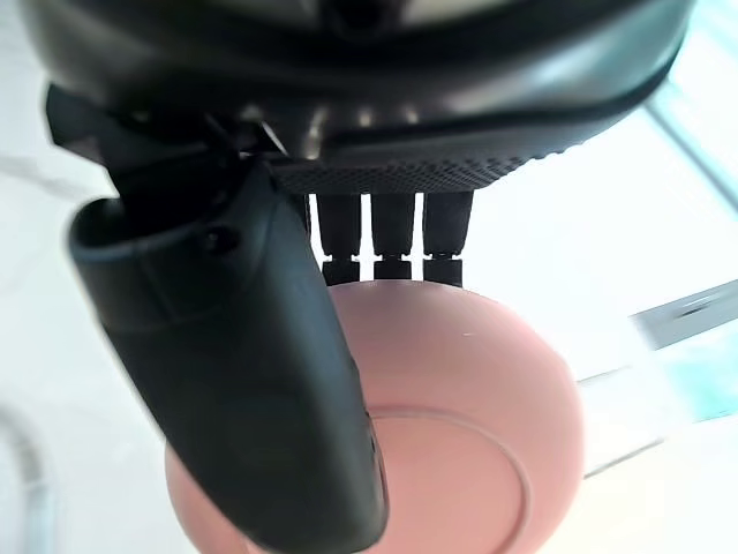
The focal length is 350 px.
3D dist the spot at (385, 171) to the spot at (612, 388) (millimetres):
733
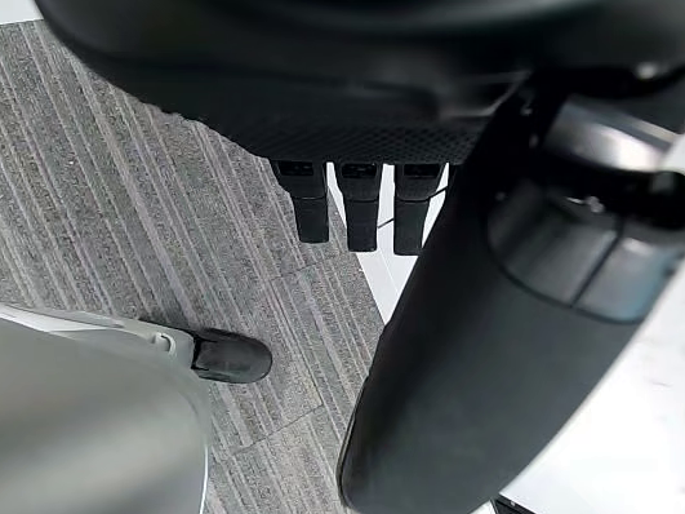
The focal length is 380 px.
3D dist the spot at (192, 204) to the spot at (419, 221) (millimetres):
510
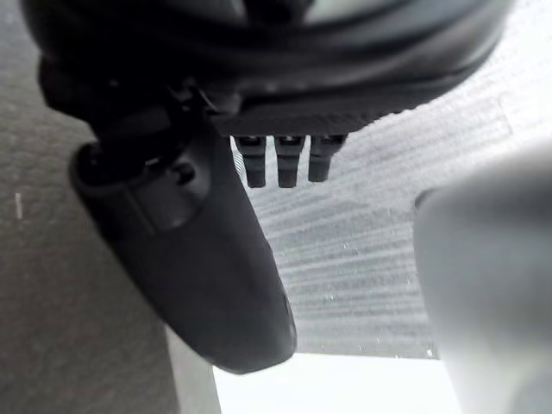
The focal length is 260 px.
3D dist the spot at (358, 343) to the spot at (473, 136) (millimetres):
539
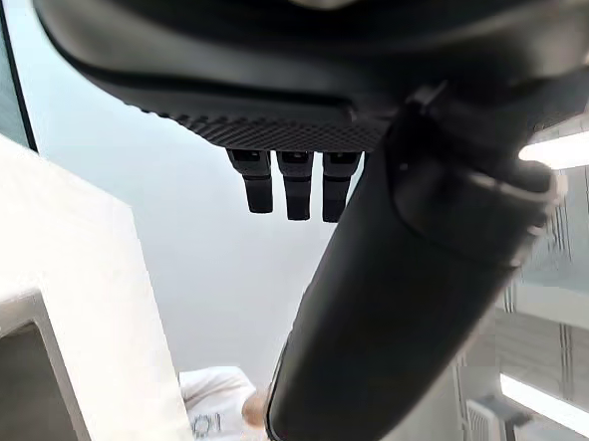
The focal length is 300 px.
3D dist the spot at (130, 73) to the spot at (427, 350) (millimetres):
75
